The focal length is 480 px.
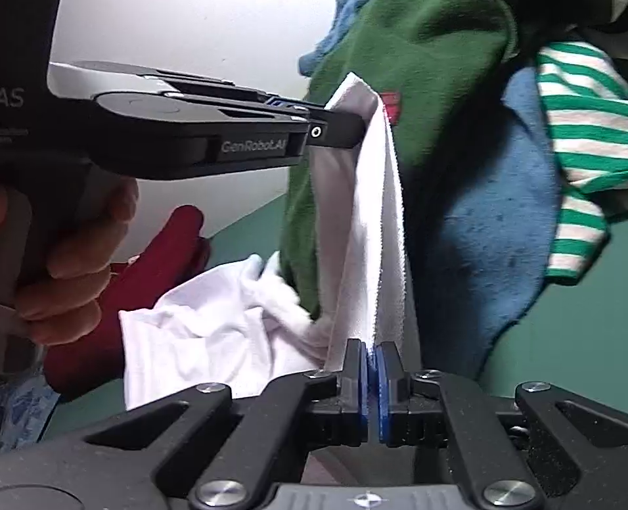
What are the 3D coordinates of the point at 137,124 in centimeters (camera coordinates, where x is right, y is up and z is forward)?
(-5.0, 3.6, 12.8)

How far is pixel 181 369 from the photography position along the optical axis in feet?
1.371

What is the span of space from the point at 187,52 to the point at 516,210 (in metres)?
0.424

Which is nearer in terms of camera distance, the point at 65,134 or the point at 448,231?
the point at 65,134

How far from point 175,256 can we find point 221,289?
109 mm

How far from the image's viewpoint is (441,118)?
256mm

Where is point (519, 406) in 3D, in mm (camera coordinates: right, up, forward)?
(37, -29, 82)

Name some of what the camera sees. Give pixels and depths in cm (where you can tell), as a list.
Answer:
- red garment (163, 258): 55.8 cm
- white garment (202, 324)

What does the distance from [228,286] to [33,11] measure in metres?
0.387

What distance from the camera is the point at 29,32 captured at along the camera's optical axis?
0.110 meters

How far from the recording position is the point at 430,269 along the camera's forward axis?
0.916ft

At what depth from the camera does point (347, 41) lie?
0.317 metres

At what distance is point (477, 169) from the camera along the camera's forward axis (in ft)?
0.901

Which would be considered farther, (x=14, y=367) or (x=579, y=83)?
(x=579, y=83)

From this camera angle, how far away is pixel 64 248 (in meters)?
0.167

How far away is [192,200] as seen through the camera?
0.642 meters

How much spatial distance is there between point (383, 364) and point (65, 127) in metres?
0.113

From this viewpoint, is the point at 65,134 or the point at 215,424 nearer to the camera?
the point at 215,424
